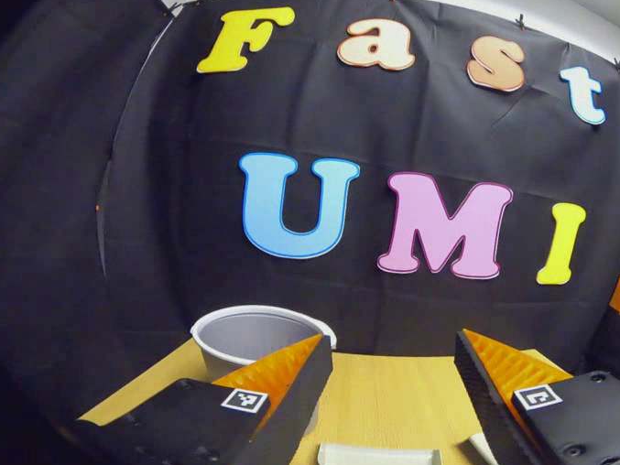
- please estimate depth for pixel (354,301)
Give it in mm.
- 544 millimetres
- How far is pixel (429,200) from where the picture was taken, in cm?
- 49.5 centimetres
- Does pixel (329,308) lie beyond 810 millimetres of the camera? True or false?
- false
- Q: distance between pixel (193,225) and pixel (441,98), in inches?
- 22.1 inches
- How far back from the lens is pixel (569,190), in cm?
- 43.8 centimetres
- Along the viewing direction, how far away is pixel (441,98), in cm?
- 45.7 centimetres
